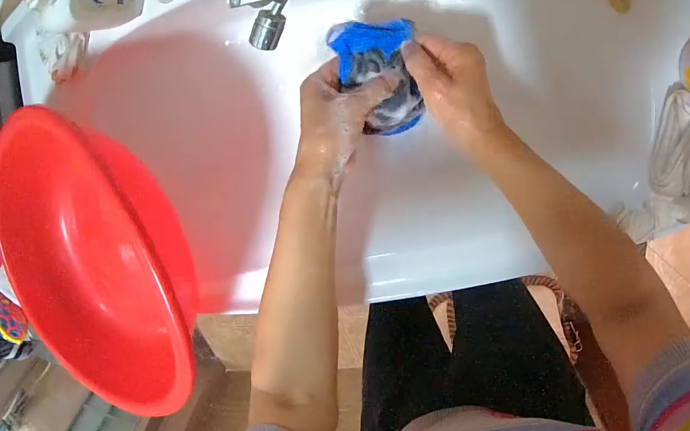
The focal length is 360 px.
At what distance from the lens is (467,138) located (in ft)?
0.957

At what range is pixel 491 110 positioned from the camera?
0.946ft

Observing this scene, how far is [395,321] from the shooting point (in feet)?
2.319

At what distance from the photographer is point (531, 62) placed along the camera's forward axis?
36.5cm

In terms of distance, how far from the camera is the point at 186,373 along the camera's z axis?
0.313 meters

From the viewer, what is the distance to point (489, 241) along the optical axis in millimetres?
379

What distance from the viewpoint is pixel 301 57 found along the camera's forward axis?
0.443 metres

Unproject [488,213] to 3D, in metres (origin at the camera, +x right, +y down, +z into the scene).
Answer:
(0.163, 0.000, 0.392)

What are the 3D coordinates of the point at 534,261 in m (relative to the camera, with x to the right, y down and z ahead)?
(0.207, 0.056, 0.363)

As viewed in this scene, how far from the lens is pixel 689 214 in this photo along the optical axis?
0.260 metres

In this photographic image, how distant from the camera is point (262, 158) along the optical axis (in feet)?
1.687

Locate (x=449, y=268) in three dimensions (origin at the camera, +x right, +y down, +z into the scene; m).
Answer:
(0.112, 0.060, 0.382)

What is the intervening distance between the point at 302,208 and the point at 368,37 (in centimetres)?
16.8
